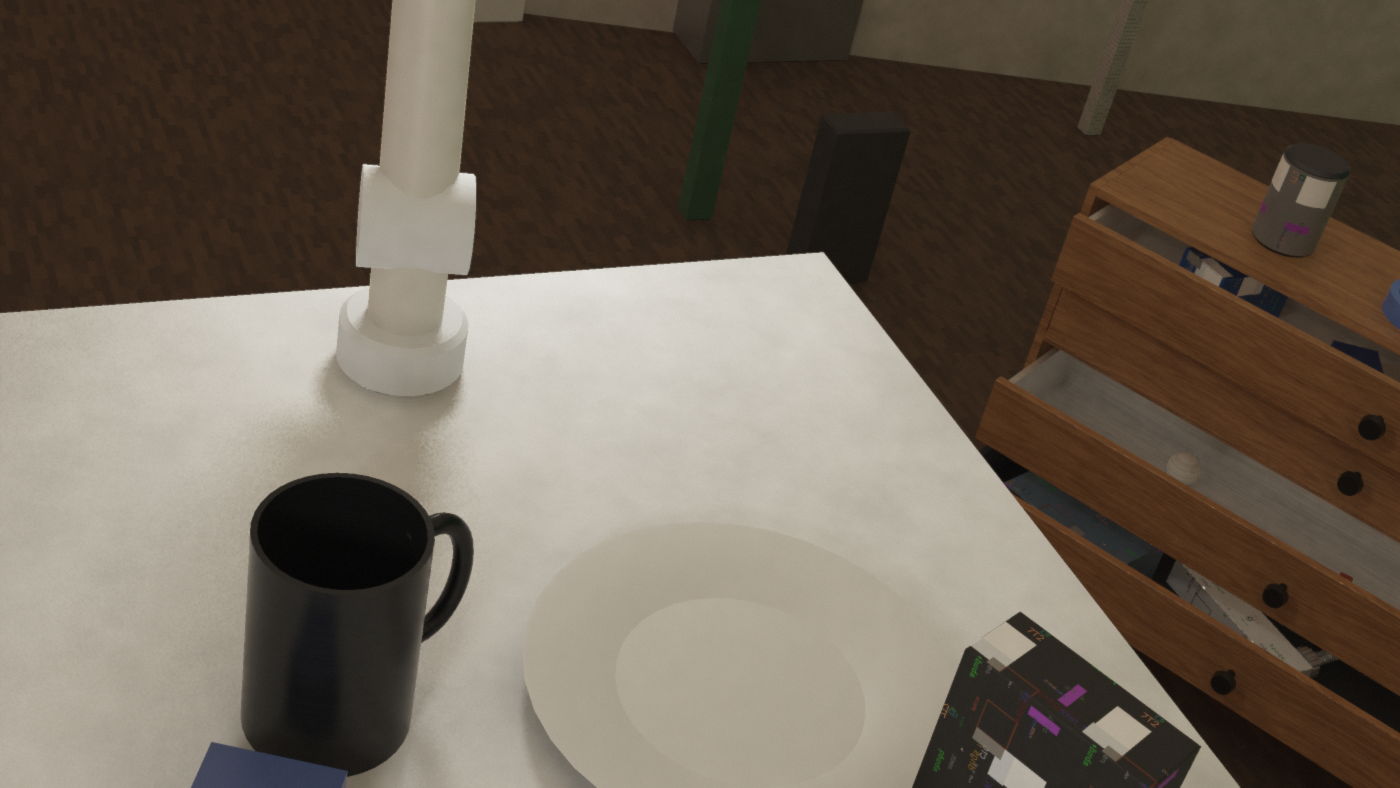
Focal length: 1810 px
In camera coordinates, the mug near (341,643) has a depth of 76 centimeters.
The depth at the spot at (925,780) is 75 centimeters.
In camera coordinates, the spot at (332,93) has a depth of 299 centimeters.
The camera sees the spot at (1210,64) at a depth of 357 centimeters.
The z-distance from the camera to the spot at (614,782) is 82 centimeters.
The spot at (661,349) has a depth from the camera of 113 centimeters.
Measured in 3D, the distance from the spot at (661,349) to the mug near (341,643) is 41 centimeters.
